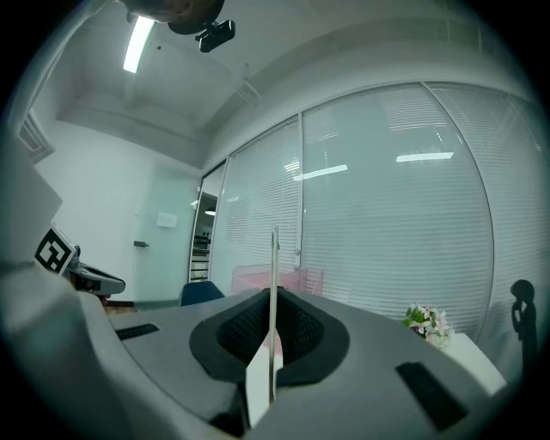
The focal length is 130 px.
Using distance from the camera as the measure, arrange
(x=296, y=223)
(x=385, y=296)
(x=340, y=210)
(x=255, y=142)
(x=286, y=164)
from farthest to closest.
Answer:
(x=255, y=142)
(x=286, y=164)
(x=296, y=223)
(x=340, y=210)
(x=385, y=296)

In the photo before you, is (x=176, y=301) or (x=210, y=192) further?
(x=210, y=192)

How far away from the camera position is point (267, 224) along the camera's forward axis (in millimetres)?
1001

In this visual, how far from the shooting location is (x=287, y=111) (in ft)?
3.949

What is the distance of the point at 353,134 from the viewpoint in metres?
0.711

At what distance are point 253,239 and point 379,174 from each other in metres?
0.991

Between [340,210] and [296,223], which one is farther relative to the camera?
[296,223]

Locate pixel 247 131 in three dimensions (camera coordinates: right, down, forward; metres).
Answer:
(-0.400, -1.288, 1.633)

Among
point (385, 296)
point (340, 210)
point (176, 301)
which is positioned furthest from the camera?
point (176, 301)

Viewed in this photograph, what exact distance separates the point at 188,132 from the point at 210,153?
0.817 meters

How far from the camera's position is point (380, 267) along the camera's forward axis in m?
0.500

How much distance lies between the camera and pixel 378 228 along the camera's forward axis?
54.5 cm

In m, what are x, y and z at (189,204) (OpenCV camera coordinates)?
(-1.578, -0.298, 2.136)

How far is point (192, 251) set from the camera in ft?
6.757

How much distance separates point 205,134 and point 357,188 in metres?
3.494

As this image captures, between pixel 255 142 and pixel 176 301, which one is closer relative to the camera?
pixel 255 142

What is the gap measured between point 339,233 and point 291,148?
0.822 meters

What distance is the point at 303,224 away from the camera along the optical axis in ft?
2.631

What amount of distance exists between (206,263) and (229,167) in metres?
1.946

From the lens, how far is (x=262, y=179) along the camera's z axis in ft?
3.848

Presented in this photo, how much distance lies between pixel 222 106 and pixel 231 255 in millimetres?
2932

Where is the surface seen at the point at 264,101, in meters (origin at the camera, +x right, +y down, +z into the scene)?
(-0.168, -1.886, 1.633)

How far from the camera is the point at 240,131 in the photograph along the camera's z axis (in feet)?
5.853
